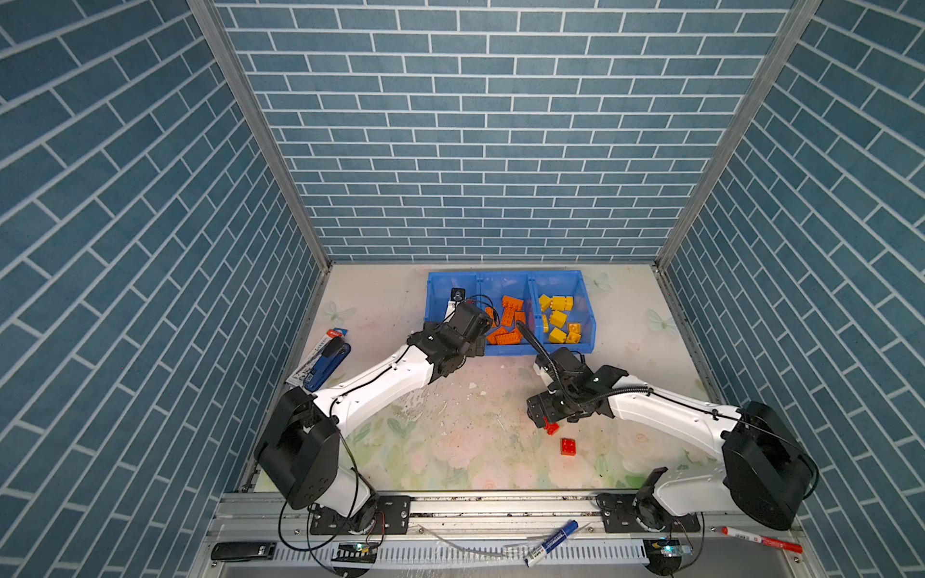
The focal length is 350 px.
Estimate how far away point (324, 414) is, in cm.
44.4
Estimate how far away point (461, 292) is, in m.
0.757
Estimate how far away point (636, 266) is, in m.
1.253
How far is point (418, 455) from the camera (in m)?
0.842
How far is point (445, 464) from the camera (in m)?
0.831
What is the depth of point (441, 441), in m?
0.863
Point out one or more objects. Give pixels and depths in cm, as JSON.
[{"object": "red lego brick small lone", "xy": [568, 447], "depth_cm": 83.2}]
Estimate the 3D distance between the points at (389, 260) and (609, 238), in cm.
77.6
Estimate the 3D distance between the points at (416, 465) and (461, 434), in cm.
12.3
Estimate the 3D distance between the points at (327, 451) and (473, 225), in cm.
85.0
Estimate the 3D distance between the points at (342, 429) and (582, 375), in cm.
43.7
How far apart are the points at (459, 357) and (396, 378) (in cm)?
13.7
